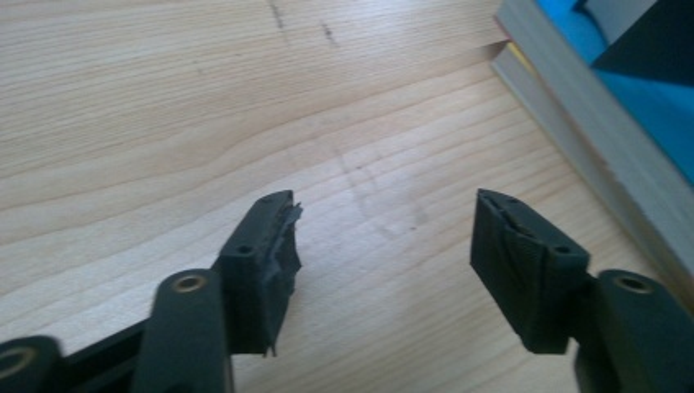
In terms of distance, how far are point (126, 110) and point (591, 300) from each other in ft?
0.543

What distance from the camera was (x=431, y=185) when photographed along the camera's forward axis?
150mm

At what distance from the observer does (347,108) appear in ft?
0.521

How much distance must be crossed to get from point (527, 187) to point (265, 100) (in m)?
0.121

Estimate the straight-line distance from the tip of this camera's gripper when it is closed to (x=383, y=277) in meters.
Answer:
0.030

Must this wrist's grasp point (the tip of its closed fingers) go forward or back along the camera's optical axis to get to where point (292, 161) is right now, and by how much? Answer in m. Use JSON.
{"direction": "forward", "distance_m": 0.032}

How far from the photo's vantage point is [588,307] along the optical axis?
0.216ft

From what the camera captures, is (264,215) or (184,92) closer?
(264,215)

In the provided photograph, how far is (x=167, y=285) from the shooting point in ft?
0.214

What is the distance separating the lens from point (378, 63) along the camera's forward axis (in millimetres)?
171

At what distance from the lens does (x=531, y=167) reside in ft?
0.526

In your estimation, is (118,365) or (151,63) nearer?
(118,365)

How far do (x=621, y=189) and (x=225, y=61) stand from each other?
0.582 ft

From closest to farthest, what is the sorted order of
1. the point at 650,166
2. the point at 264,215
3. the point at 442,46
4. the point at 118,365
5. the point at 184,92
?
the point at 118,365 → the point at 264,215 → the point at 650,166 → the point at 184,92 → the point at 442,46

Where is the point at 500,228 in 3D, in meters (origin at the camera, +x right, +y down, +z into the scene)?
(0.036, 0.008, 0.084)

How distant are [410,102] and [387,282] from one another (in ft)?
0.274

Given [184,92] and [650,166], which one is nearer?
[650,166]

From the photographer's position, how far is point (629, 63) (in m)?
0.132

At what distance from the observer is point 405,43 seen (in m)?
0.178

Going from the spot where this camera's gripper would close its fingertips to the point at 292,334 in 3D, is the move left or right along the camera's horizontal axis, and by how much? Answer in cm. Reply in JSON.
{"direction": "left", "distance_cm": 2.9}

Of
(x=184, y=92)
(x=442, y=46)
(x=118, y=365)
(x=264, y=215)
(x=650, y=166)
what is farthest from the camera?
(x=442, y=46)

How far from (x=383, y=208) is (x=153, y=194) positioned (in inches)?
3.48

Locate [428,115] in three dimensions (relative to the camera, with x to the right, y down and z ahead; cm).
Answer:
(3.7, -3.7, 16.3)

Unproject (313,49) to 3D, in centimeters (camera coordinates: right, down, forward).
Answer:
(-1.6, -7.0, 16.9)

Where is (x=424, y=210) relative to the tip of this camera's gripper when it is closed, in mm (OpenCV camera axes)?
(22, -2, 32)

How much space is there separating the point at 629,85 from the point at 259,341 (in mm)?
158

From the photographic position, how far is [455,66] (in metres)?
0.177
